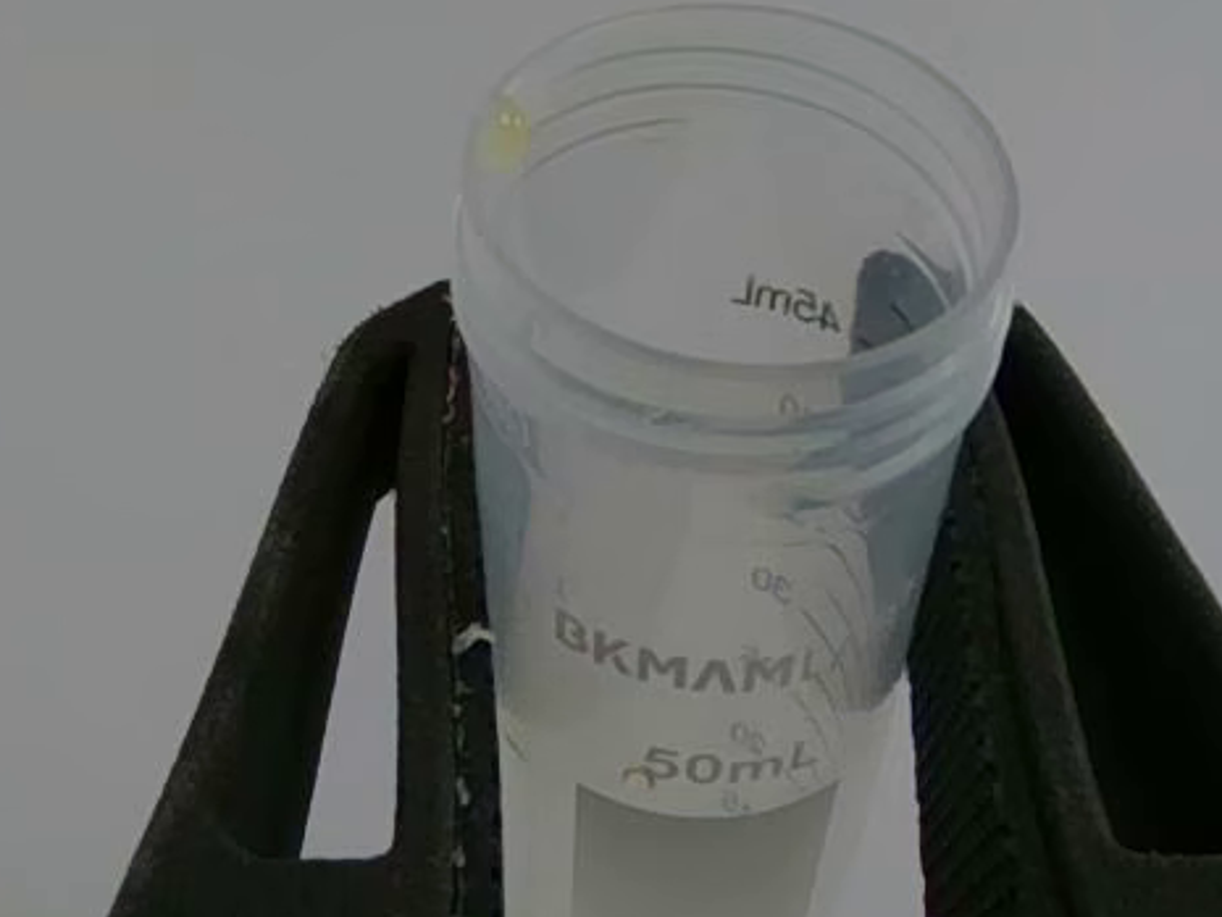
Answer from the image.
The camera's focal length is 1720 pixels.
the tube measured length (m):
0.07
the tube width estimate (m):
0.04
